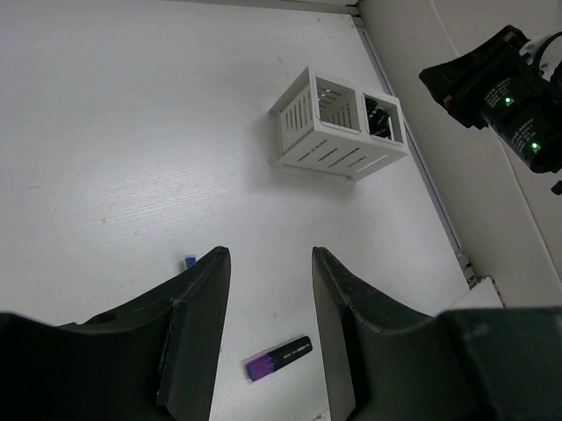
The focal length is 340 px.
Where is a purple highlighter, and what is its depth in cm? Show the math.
Position in the image: (285, 354)
Edges: (247, 373), (310, 342)
Size in pixels = sqrt((310 - 247)^2 + (373 - 342)^2) = 70 px
Physical size ≈ 10.4 cm
Distance from the camera = focal length * physical size / size in pixels = 340 * 10.4 / 70 = 50.5 cm
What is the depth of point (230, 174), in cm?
53.1
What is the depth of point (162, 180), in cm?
47.5
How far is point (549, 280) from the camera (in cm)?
69.7
